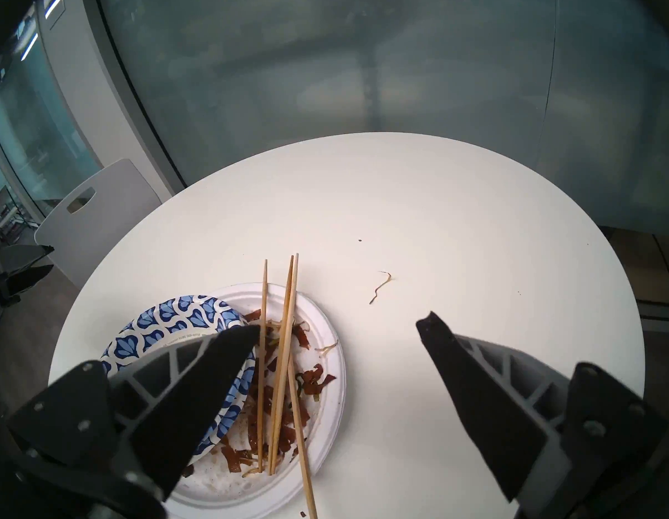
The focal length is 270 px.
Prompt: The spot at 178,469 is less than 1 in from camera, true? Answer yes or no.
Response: no

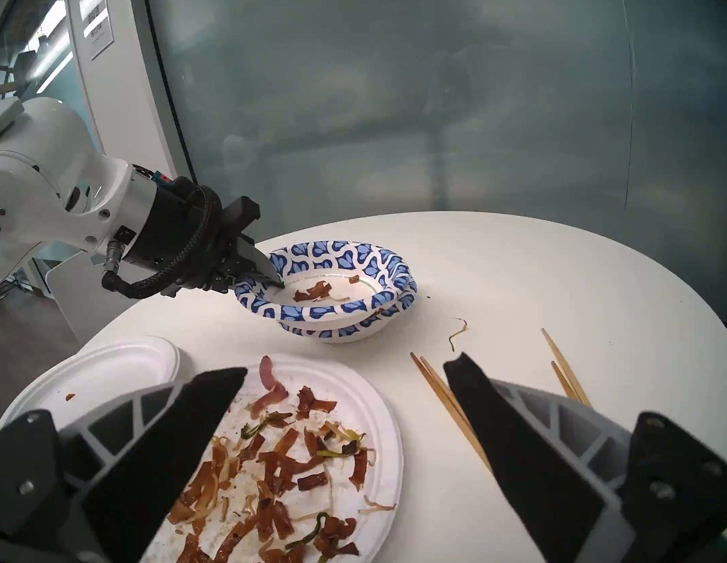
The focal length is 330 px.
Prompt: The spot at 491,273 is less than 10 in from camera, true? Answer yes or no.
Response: no

